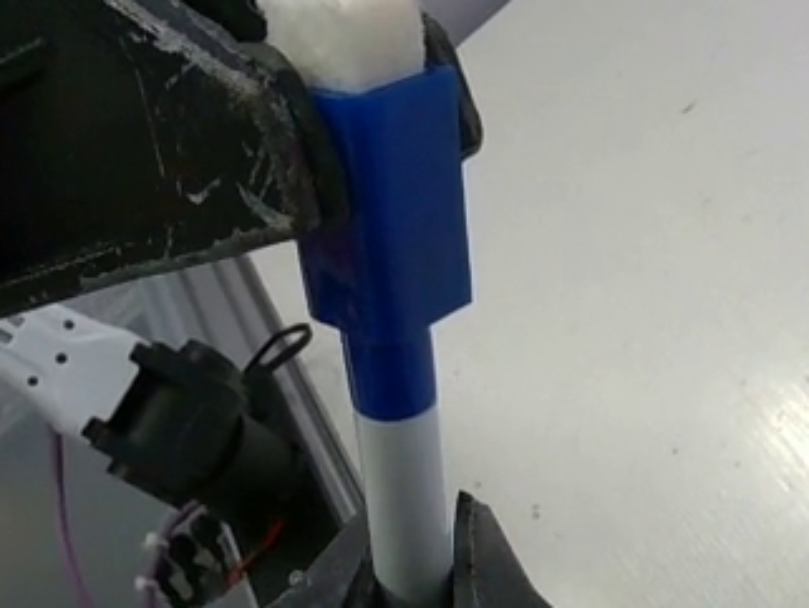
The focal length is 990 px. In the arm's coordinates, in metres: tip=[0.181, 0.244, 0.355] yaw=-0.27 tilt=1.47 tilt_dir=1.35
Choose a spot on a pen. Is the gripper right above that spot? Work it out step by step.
Pen: pixel (409, 480)
Where the gripper would land: (425, 521)
Error right in the picture ≈ 0.021 m
Error up in the picture ≈ -0.016 m, after correcting for the viewing angle (in raw pixels, the point is above the landing spot)
Picture right, in the arm's axes = (cos(yaw), sin(yaw)) = (cos(-0.27), sin(-0.27)) = (0.964, -0.267)
Picture up, in the arm's axes = (-sin(yaw), cos(yaw)) = (0.267, 0.964)
Move = error right · picture right + error up · picture up = 0.021 · (0.964, -0.267) + (-0.016) · (0.267, 0.964) = (0.016, -0.021) m
New position = tip + move = (0.181, 0.244) + (0.016, -0.021) = (0.197, 0.223) m
Distance to move = √(0.016² + (-0.021)²) = 0.026 m
Lined up (within 0.02 m)? 0.026 ≥ 0.02, so no
